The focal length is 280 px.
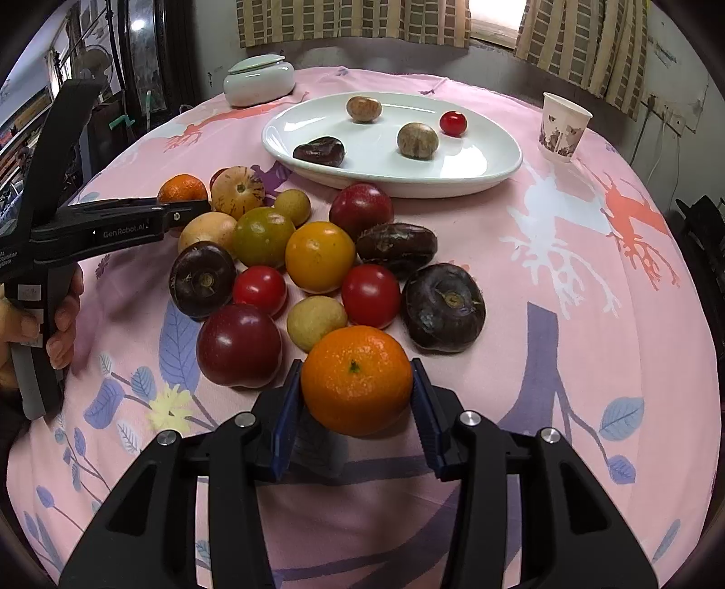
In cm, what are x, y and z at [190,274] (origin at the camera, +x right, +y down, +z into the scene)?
(-8.9, -1.1, 12.9)

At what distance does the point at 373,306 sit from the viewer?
0.129 meters

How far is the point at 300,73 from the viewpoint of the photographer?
49.3 cm

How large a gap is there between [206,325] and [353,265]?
7.9 centimetres

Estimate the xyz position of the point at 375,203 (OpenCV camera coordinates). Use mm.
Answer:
(9, -53, 154)

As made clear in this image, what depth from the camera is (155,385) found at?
12.1cm

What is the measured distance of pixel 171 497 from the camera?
0.041 m

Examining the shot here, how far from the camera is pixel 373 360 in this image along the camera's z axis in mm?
96

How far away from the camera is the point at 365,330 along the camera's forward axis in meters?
0.107

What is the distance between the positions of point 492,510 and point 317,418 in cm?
7.2

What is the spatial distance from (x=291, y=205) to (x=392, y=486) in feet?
0.564

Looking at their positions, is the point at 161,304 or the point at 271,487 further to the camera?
the point at 161,304

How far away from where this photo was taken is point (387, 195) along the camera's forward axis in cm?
16.2

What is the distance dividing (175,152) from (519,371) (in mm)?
450

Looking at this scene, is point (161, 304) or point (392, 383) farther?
point (161, 304)

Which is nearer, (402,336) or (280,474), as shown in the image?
(280,474)

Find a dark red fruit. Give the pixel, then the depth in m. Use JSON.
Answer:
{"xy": [239, 347], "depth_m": 0.103}

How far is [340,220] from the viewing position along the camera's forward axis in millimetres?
159
